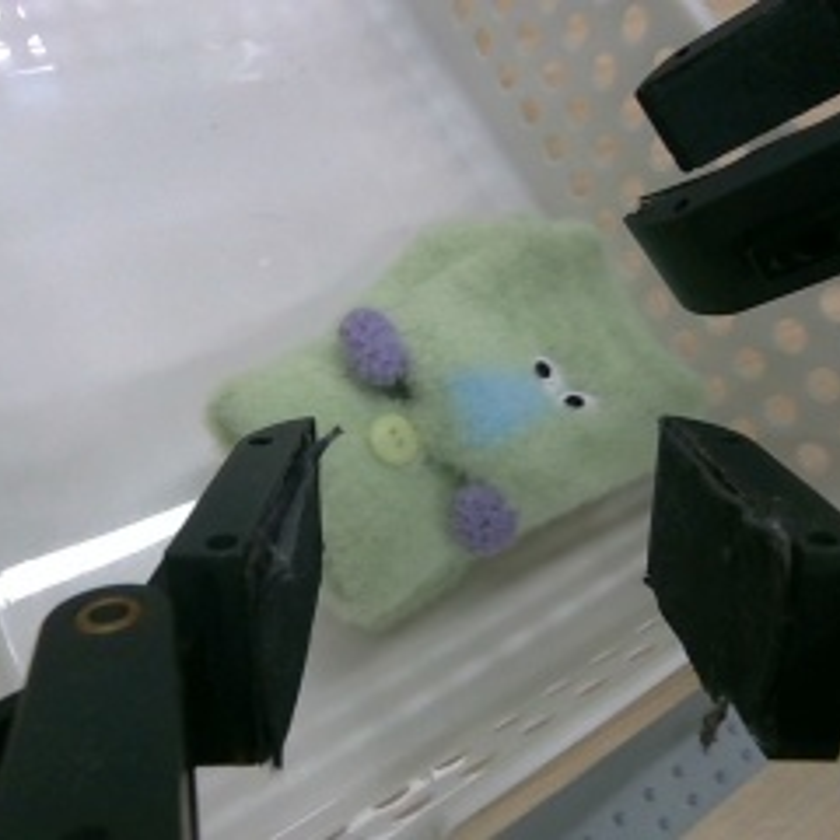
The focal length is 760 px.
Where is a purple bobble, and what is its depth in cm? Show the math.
Pixel: (484, 516)
Edge pixels: (484, 484), (484, 554)
Apparent size = 554 - 484 = 70 px
Actual size ~ 1.5 cm
Distance from the camera = focal length * actual size / apparent size = 760 * 1.5 / 70 = 16.3 cm
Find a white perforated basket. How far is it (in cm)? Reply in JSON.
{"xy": [47, 201], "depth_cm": 20.9}
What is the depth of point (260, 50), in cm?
25.0
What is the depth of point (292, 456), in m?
0.090
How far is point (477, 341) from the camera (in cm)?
17.6
